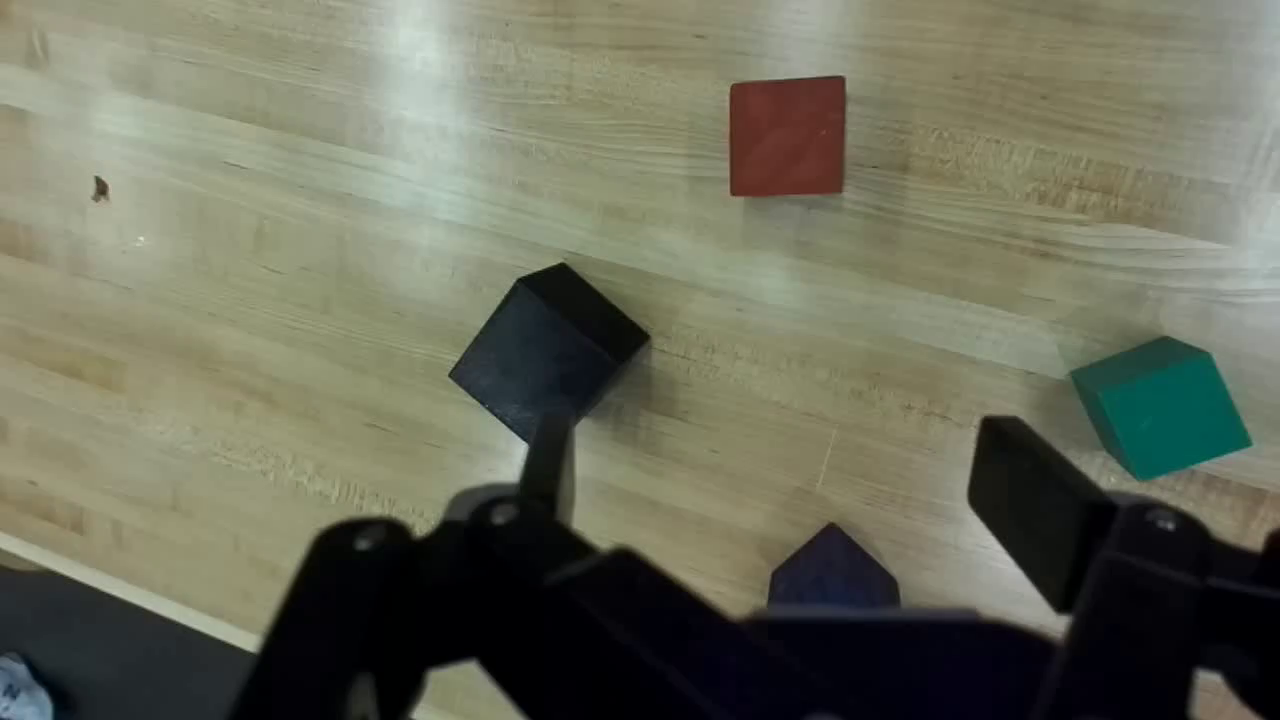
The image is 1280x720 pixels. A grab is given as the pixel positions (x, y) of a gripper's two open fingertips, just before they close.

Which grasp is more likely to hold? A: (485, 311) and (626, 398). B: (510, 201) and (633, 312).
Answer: A

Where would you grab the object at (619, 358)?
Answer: [[491, 303], [616, 410]]

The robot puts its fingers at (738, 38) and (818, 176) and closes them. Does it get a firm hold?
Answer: No

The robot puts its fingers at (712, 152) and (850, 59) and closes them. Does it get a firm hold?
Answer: Yes

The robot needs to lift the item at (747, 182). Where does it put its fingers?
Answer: [[715, 144], [869, 137]]

